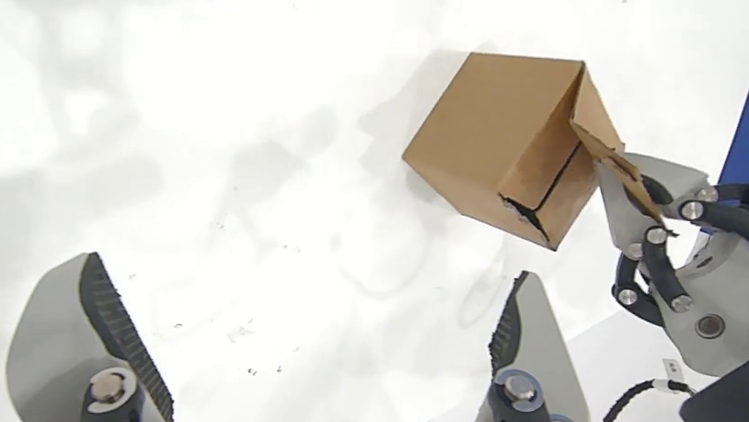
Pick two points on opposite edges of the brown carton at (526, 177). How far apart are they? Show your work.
Actual size ≈ 13.1 cm
Edge pixels: (467, 56), (559, 245)
Size in pixels = √((559 − 467)² + (245 − 56)²) = 210 px
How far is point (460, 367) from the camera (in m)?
0.431
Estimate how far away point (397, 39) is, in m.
0.249
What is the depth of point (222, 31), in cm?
20.3
